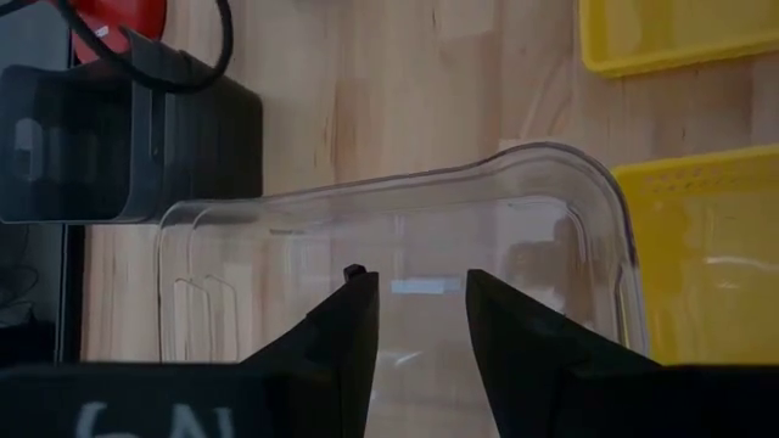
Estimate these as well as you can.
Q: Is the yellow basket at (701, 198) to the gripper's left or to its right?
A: right
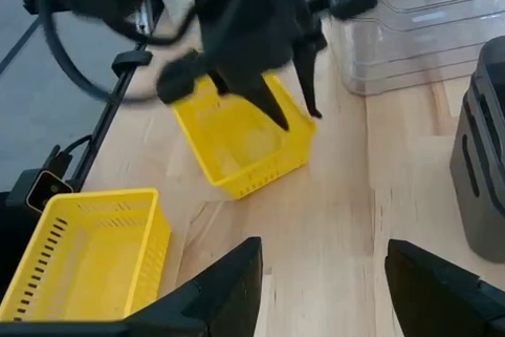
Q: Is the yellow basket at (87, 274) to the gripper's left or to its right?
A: left
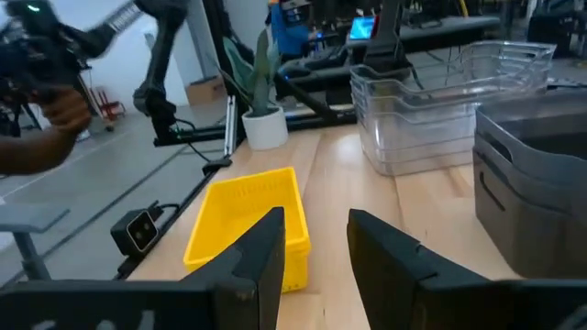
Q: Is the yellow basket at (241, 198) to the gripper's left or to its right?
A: left
